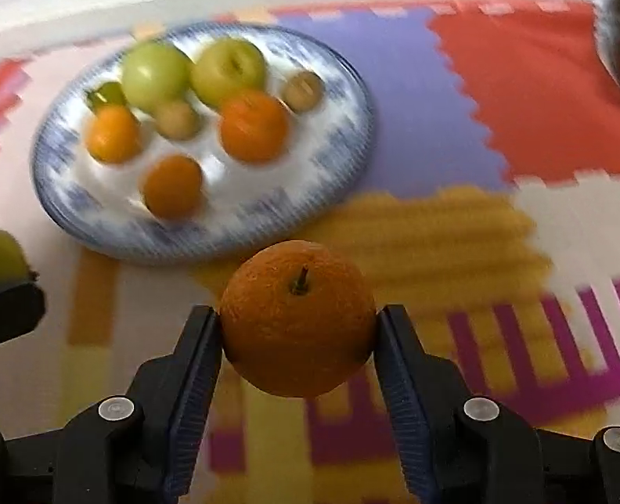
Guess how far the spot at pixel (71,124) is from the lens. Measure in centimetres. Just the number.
29
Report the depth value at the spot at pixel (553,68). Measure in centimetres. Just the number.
33
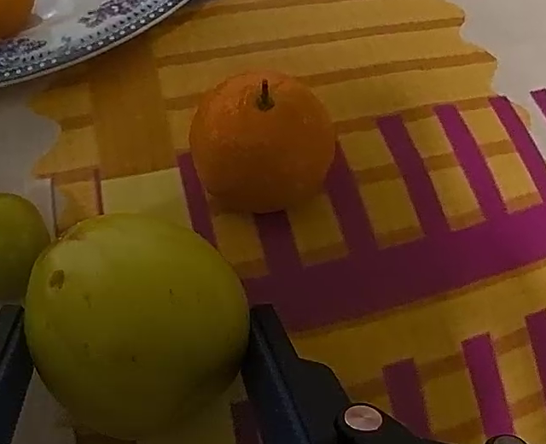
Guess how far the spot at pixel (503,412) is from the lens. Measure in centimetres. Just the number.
14
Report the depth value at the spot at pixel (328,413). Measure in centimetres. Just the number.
9
